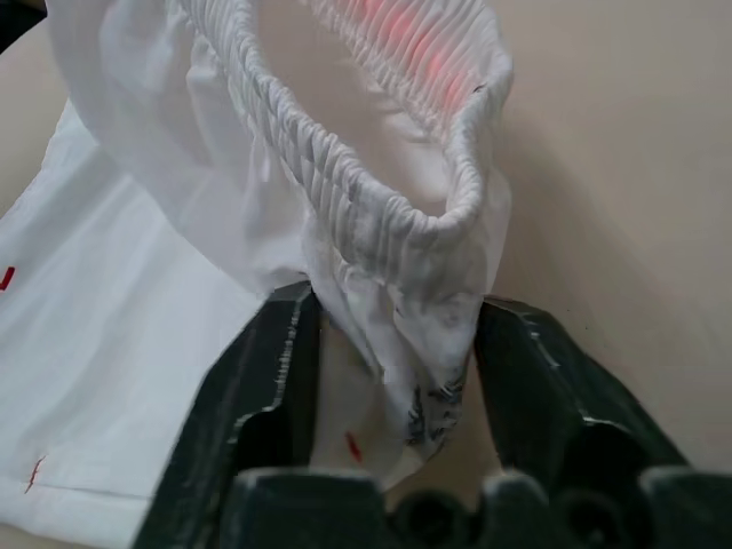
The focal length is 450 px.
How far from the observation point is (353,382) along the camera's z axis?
0.087m

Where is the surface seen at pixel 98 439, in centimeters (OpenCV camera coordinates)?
(-8.8, 5.7, 15.1)

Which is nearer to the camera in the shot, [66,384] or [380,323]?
[380,323]

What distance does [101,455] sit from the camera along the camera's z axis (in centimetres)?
14.6

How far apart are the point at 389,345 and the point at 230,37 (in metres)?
0.070

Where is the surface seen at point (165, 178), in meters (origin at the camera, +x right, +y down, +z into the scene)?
(-0.060, -0.028, 0.138)

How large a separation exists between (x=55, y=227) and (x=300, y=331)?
0.705ft

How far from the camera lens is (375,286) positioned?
0.074 metres

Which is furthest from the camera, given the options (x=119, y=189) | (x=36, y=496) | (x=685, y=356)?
(x=119, y=189)

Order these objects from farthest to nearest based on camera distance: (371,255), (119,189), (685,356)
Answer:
(119,189) → (685,356) → (371,255)

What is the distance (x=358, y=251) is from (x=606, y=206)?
83mm

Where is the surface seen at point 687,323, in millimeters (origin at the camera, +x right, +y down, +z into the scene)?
(72, 12, 100)

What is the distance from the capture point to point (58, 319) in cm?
19.4

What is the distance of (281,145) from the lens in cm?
7.6

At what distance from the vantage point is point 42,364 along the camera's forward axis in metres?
0.181

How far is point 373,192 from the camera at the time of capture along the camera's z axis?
64mm

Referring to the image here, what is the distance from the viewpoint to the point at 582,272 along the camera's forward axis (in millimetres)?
113

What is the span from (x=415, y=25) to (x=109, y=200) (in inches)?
7.21

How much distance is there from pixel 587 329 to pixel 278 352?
0.075m

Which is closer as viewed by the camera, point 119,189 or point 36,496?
point 36,496

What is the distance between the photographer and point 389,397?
0.081 metres

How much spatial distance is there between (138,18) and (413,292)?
127 millimetres
